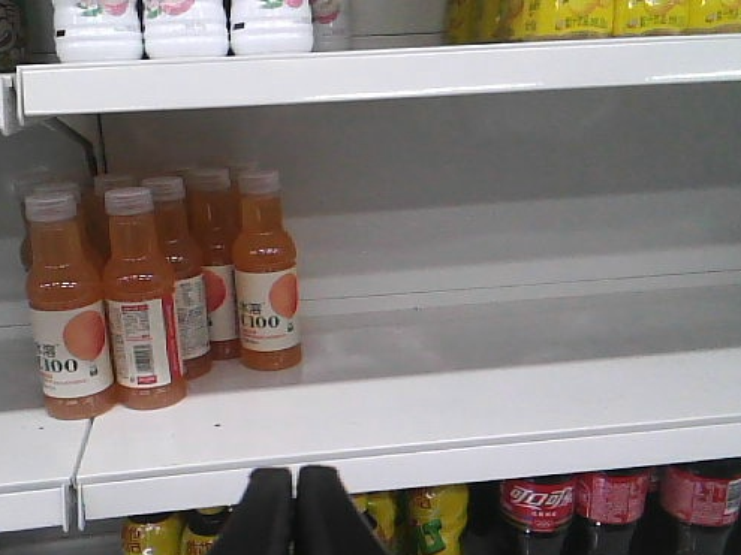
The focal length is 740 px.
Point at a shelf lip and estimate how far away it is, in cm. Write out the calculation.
Location: (141, 86)
Opposite edges: (395, 50), (397, 97)
Apparent span = sqrt((397 - 395)^2 + (97 - 50)^2) = 47 px
Actual span: about 3.0 cm
Depth = focal length * actual span / apparent span = 740 * 3.0 / 47 = 47.2 cm
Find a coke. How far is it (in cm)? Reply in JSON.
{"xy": [533, 504], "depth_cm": 79.6}
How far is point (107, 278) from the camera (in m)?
0.653
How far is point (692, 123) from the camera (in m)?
0.889
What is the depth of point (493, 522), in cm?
88.7
